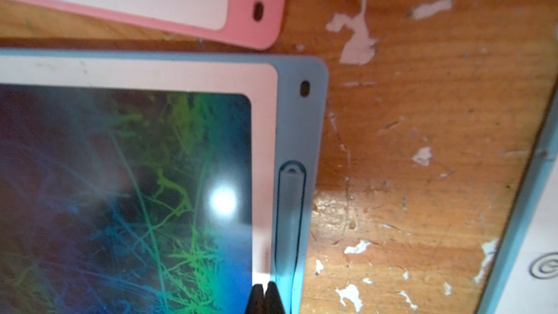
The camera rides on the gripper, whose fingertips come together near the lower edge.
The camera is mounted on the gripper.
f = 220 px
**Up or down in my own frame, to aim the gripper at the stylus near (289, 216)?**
Up

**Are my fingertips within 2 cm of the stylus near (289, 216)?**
Nope

